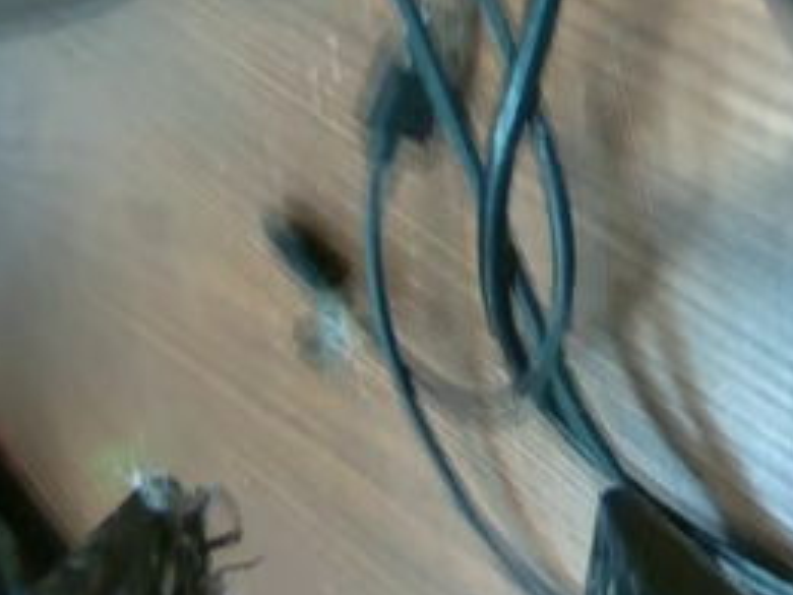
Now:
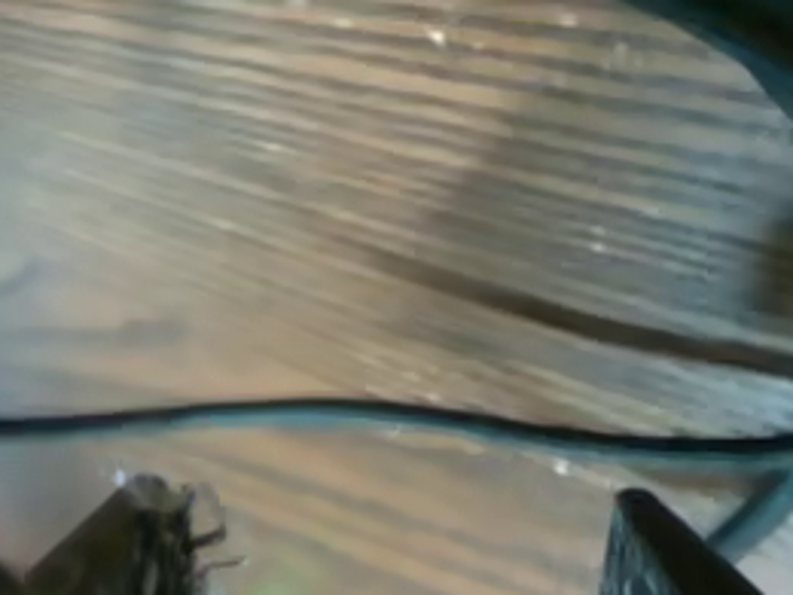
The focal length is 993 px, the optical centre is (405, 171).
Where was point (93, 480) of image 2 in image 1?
[58, 296]
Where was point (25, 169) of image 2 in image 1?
[111, 82]
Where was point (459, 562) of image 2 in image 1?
[286, 412]
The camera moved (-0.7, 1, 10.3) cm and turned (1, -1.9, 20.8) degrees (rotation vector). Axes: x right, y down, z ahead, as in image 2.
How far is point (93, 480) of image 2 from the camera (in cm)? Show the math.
Same point in image 1: (58, 296)
Lens distortion: small
Without the rotation = (58, 296) rotated by (-1, 1.9, -20.8) degrees = (162, 421)
Parallax in x = 162 - 93 = 69 px
Pixels from centre = 162 - 405 = -243 px
Depth = (focal length × move right - pixels from centre × move ahead) / parallax = (993 × (-0.7) - (-243) × 10.3) / 69 = (-695.1 - (-2502.9)) / 69 = 1807.8 / 69 = 26.2 cm
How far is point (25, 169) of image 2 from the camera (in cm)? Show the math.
Same point in image 1: (111, 82)
Lens distortion: small
Without the rotation = (111, 82) rotated by (-1, 1.9, -20.8) degrees = (137, 203)
Parallax in x = 137 - 25 = 112 px
Pixels from centre = 137 - 405 = -268 px
Depth = (focal length × move right - pixels from centre × move ahead) / parallax = (993 × (-0.7) - (-268) × 10.3) / 112 = (-695.1 - (-2760.4)) / 112 = 2065.3 / 112 = 18.4 cm
